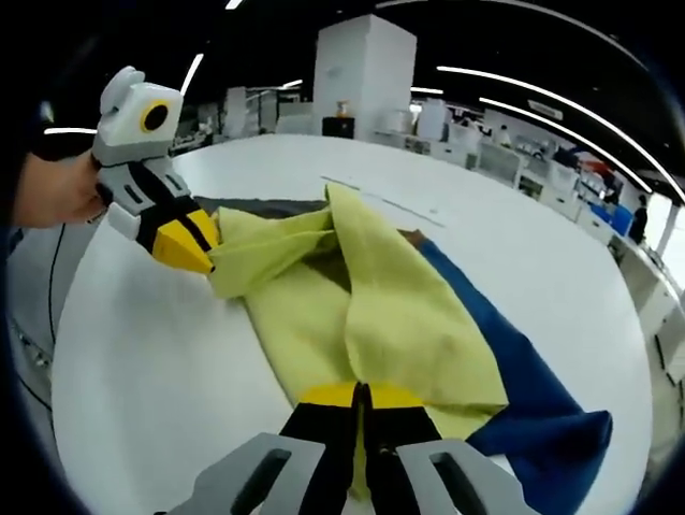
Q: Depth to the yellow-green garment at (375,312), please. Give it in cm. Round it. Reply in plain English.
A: About 13 centimetres.
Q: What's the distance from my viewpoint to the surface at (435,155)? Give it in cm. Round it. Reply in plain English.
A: The surface at (435,155) sits about 196 centimetres away.
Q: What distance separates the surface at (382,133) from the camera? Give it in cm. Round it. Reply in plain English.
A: Roughly 258 centimetres.
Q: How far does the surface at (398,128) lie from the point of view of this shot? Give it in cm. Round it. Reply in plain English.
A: Estimated at 225 centimetres.
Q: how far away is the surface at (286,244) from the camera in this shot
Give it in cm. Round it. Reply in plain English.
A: That's 17 centimetres.
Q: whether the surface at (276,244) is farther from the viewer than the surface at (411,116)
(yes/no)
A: No.
